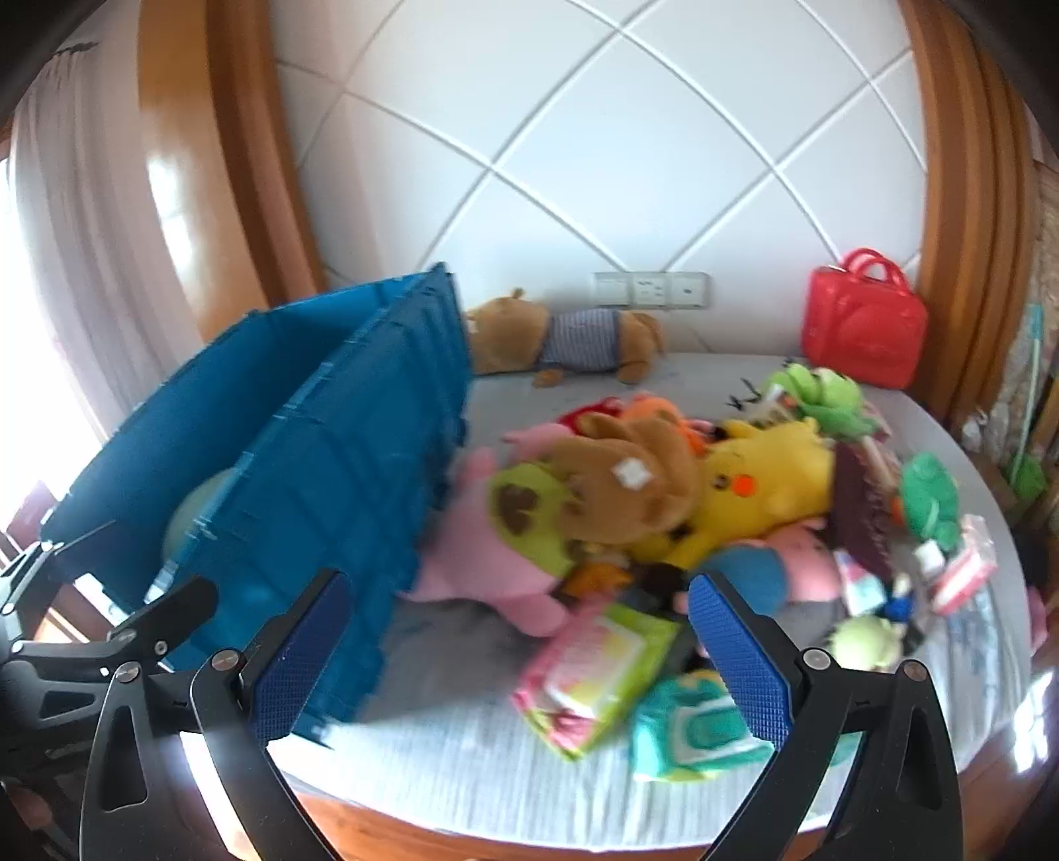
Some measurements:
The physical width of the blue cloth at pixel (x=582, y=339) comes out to 14.3 centimeters.
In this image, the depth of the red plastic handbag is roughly 61.2 centimeters.
